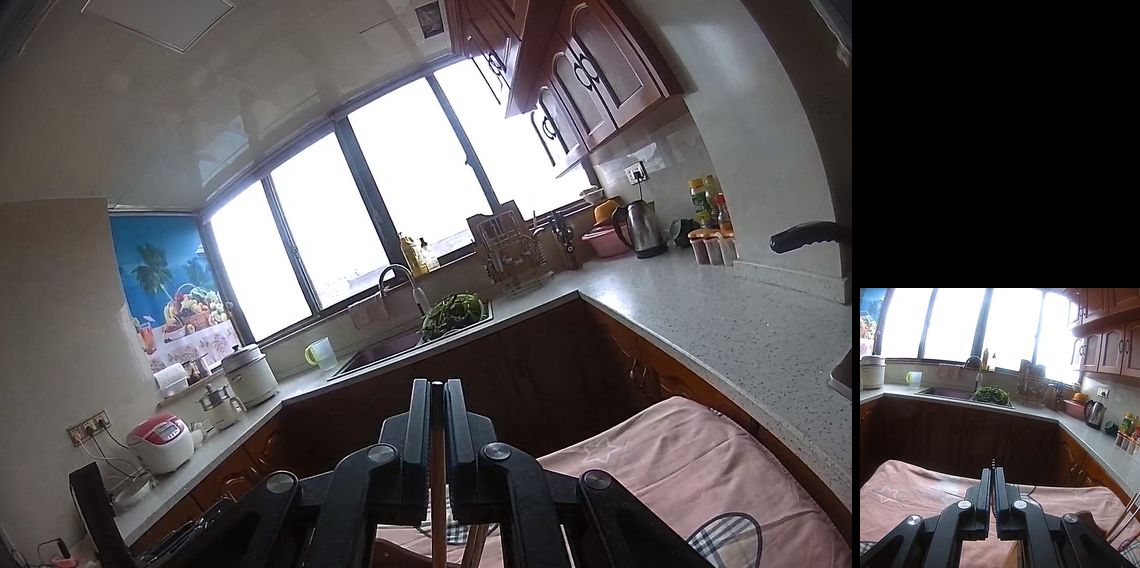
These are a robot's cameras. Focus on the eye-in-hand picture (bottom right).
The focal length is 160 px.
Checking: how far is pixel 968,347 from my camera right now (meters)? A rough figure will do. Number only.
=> 1.7
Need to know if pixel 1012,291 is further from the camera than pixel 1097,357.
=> yes
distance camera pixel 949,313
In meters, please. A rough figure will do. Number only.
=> 1.5
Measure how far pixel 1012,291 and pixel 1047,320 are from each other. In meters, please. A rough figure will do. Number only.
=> 0.6
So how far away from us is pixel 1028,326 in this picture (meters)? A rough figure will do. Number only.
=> 1.6
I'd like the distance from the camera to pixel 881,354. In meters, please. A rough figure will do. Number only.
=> 1.6
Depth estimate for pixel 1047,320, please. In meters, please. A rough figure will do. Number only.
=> 1.6
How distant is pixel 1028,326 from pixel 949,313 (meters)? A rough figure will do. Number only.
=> 0.9
